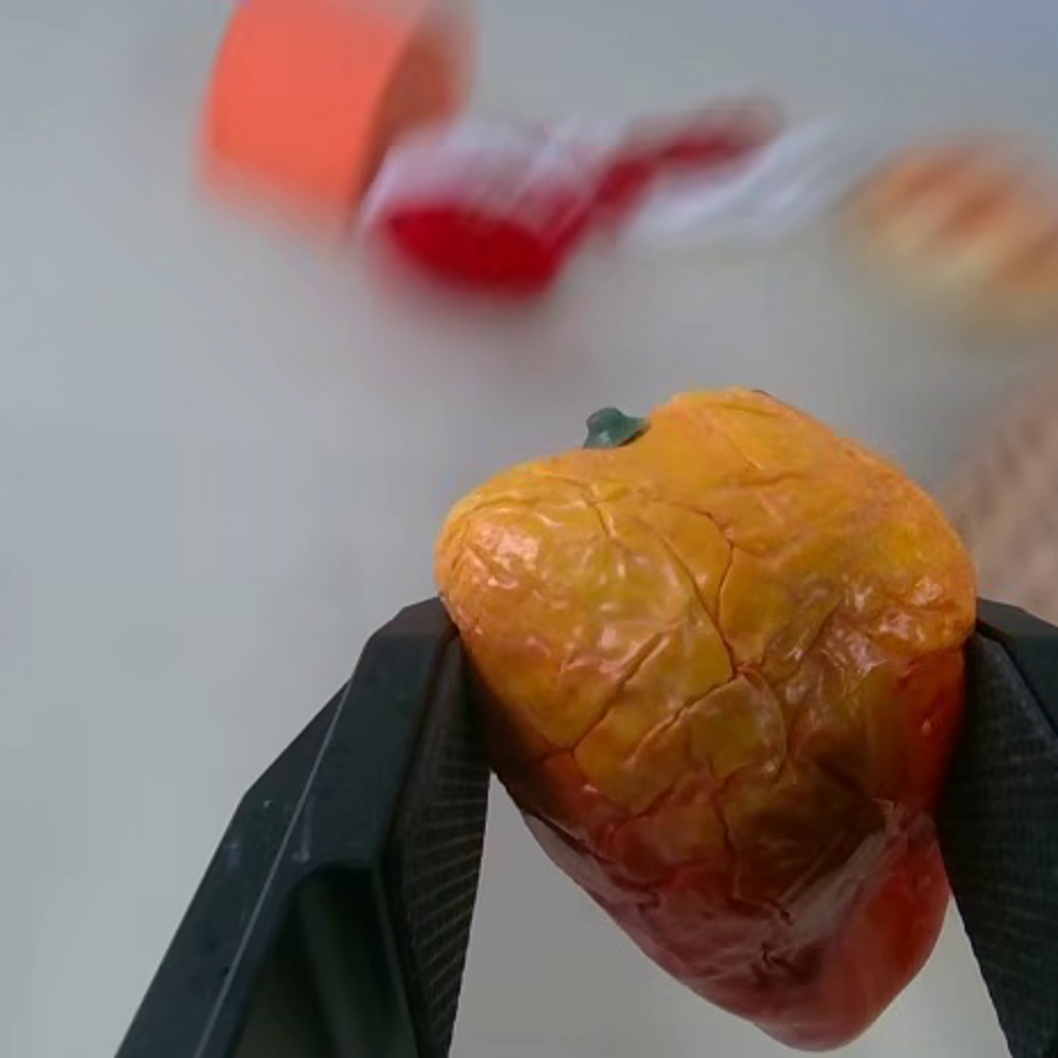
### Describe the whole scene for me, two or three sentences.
A black two-jaw gripper holds a wrinkled, cracked fake-looking fruit that fades from yellow-orange to red, with a small green bit at the top. Behind it is a pale grey surface with several blurry items: an orange rounded object, something red and white, and a tan-orange item at the right. A brownish patch is also partly visible at the right edge.

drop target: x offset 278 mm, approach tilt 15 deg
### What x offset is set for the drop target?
The x offset is 278 mm.

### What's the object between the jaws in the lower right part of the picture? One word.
Fruit

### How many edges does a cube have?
A cube has 12 edges.

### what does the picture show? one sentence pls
It shows a black gripper holding a wrinkled orange and red fruit-like object over a pale surface with blurry colourful items in the background.

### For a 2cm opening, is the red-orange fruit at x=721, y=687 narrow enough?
No

